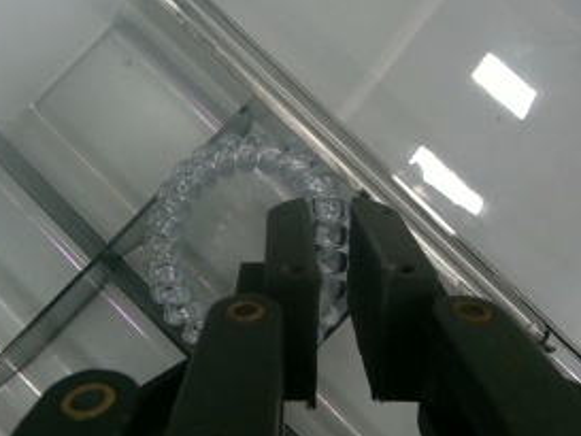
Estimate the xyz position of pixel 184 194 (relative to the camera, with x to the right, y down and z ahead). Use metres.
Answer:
(-0.022, -0.005, 0.094)

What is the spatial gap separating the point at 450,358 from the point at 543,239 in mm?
104

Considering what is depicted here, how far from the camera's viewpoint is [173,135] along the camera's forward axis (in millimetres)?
152

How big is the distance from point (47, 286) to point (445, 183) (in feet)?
0.44

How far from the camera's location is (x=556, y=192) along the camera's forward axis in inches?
5.90

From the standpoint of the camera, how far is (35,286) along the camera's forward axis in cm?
15.0

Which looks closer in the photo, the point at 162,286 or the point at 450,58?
the point at 162,286

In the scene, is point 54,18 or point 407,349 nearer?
point 407,349

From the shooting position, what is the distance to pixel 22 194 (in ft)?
0.50

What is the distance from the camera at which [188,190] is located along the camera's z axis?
0.307 feet

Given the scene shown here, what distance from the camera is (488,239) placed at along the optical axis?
0.490 ft

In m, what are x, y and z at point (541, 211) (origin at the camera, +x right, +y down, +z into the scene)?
(0.081, -0.002, 0.149)

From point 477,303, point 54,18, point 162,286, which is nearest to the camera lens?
point 477,303

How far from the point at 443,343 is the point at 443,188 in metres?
0.09

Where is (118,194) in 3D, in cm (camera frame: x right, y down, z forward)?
(-5.6, -0.8, 15.1)

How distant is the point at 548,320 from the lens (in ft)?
0.48

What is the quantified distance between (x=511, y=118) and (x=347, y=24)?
0.203 feet

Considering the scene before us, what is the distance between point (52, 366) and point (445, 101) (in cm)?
15.5

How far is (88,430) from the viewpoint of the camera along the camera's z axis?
0.174 ft

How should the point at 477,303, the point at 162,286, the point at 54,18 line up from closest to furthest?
the point at 477,303
the point at 162,286
the point at 54,18

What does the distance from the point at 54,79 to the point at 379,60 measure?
0.355ft

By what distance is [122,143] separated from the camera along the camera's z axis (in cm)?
15.2
